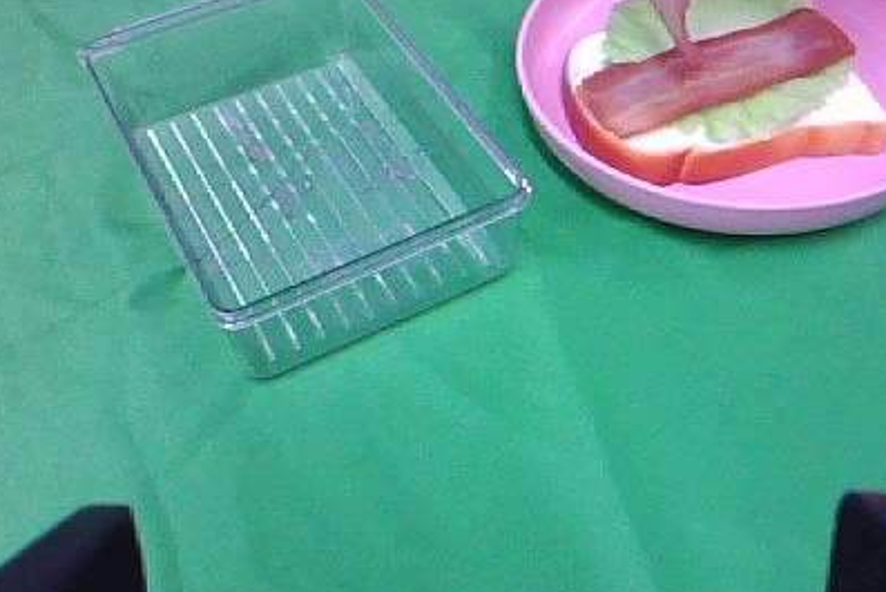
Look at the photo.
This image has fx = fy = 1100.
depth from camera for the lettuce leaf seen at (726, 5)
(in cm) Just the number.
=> 54.1
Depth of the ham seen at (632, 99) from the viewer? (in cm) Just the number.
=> 49.6
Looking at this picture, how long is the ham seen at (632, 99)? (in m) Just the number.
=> 0.126
